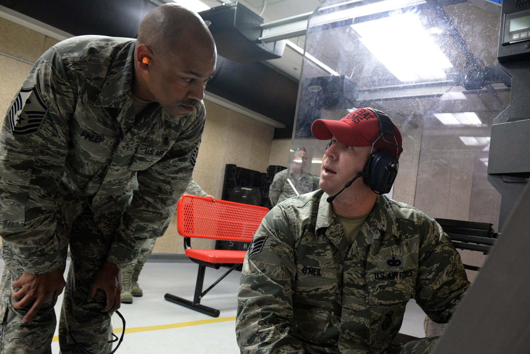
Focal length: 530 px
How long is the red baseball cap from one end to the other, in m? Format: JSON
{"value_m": 0.28}
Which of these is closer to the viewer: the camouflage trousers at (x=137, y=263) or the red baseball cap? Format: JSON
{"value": "red baseball cap"}
